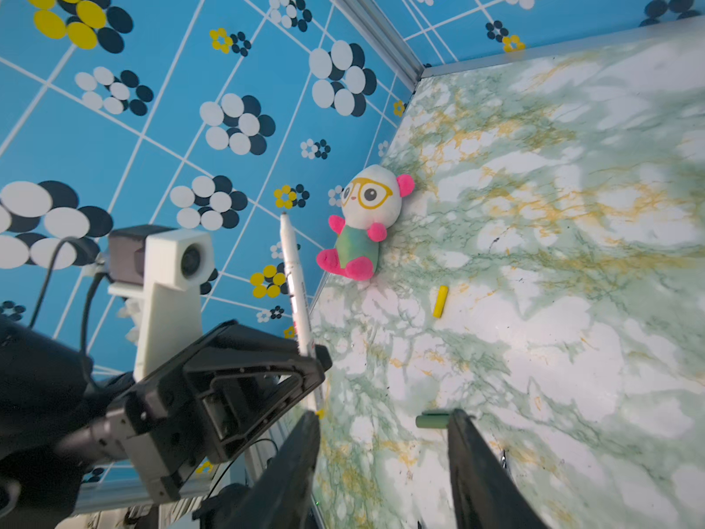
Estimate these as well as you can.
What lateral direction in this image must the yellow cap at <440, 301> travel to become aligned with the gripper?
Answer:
Left
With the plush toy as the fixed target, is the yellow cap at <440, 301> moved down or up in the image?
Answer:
Up
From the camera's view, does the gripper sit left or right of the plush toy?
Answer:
Right
